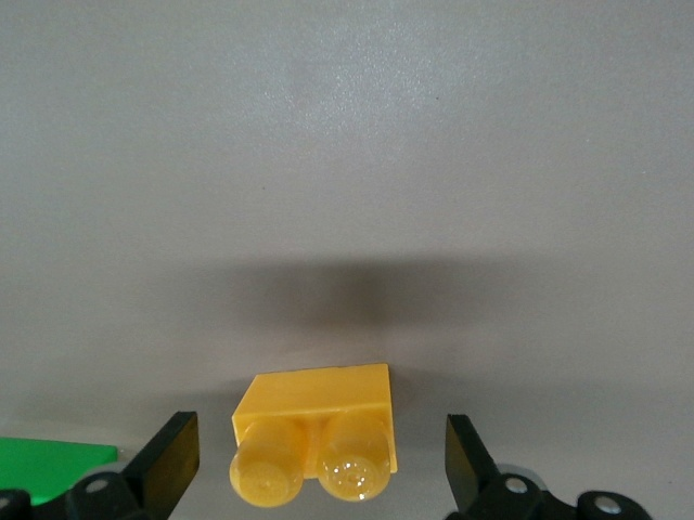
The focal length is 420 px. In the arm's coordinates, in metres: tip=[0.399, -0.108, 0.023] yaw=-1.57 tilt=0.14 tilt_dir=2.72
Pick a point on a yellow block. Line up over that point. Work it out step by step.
Yellow block: pixel (323, 400)
Going straight down, the gripper lands at: (324, 423)
Gap right in the picture: about 0.000 m
Gap up in the picture: about 0.006 m
Picture right, in the arm's axes = (cos(yaw), sin(yaw)) = (cos(-1.57), sin(-1.57)) = (0.001, -1.000)
Picture up, in the arm's axes = (-sin(yaw), cos(yaw)) = (1.000, 0.001)
Move = gap right * picture right + gap up * picture up = 0.000 * (0.001, -1.000) + 0.006 * (1.000, 0.001) = (0.006, 0.000) m
New position = tip + move = (0.399, -0.108) + (0.006, 0.000) = (0.405, -0.108) m
Distance to move = sqrt(0.006^2 + 0.000^2) = 0.006 m
Lined up before the move (within 0.02 m)? 0.006 < 0.02, so yes
